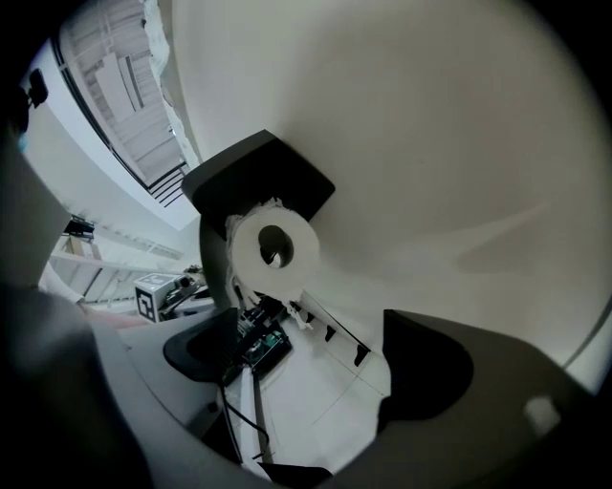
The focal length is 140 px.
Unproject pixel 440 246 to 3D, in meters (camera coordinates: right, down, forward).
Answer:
(0.118, 0.006, 0.101)

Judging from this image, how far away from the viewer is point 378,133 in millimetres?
81

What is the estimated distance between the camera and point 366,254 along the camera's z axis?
18.7cm

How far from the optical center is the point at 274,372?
4.141 ft

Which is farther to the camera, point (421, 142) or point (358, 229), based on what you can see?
point (358, 229)

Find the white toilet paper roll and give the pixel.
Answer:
[274, 250]

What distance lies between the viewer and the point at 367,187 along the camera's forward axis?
4.72 inches

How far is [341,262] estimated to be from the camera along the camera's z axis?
25.1cm

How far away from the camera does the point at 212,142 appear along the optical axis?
285 mm

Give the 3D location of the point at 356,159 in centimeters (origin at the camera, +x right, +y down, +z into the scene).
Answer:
(4.1, -6.7, 10.9)

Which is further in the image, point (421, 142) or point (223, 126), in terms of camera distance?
point (223, 126)

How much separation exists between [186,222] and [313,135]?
3098 mm

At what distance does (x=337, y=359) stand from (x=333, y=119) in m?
1.34

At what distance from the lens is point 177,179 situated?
247.5 cm

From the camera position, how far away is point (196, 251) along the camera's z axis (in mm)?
3071

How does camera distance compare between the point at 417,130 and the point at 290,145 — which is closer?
the point at 417,130

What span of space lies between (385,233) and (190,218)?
10.289ft

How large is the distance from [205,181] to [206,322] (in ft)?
0.35
